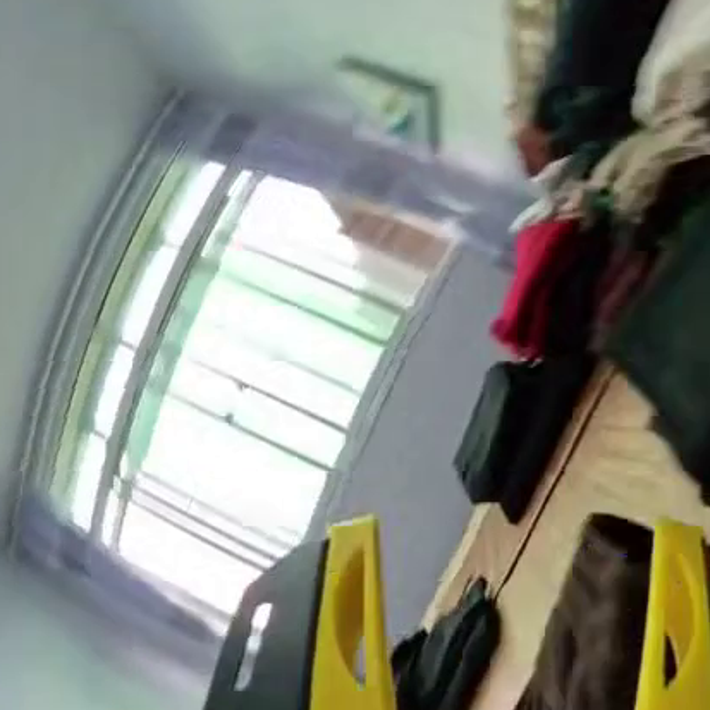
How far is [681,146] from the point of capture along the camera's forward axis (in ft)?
1.820

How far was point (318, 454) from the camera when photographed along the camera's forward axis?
252.9cm

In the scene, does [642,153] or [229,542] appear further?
[229,542]

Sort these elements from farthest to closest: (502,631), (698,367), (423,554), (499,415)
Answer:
(423,554), (499,415), (502,631), (698,367)

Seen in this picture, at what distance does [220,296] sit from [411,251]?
3.461ft

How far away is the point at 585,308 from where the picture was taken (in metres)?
0.892

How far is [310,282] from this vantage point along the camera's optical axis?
8.775 feet

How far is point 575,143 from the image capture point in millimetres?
697

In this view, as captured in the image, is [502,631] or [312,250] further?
[312,250]

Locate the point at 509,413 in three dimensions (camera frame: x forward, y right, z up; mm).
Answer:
(915, 301, -107)

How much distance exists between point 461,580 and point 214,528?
1851mm

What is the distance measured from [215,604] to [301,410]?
1243mm

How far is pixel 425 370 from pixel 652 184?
5.680 feet

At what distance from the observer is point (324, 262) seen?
105.18 inches

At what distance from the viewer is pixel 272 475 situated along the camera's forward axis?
8.481ft

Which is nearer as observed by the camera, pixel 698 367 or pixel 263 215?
pixel 698 367

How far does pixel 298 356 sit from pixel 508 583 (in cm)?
202.8

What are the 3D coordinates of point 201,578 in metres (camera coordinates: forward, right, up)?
(2.617, -0.963, -1.199)

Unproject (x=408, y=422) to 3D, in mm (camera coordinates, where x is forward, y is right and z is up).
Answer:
(2327, 254, -318)

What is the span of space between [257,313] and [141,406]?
0.848 m

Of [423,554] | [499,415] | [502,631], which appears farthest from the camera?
[423,554]

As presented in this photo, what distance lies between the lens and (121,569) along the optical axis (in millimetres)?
2655

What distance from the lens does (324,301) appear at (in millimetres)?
2642
